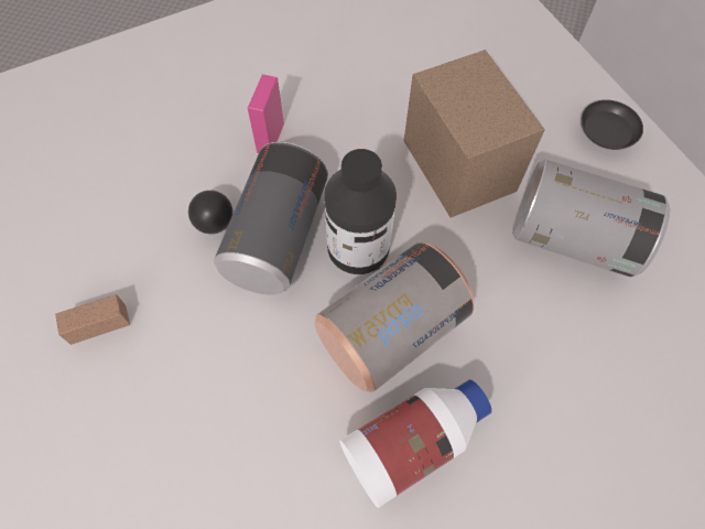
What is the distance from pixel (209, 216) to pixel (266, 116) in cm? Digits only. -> 11
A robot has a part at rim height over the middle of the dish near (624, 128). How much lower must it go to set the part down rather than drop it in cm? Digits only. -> 1
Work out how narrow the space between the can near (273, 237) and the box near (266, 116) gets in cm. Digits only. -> 2
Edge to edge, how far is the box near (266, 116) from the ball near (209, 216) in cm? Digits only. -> 7
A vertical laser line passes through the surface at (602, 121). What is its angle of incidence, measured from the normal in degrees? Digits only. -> 0
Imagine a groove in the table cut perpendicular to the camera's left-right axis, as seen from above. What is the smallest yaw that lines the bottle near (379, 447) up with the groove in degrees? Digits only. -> 58
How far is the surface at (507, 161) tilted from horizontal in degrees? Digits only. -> 90
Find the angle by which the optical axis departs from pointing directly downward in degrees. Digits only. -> 27
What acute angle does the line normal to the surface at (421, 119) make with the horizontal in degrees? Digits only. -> 0
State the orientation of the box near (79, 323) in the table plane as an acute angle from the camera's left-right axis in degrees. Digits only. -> 21
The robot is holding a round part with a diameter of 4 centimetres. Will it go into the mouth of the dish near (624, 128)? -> yes
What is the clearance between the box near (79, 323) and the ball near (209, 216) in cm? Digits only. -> 9
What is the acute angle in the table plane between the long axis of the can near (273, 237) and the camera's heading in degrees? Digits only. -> 14
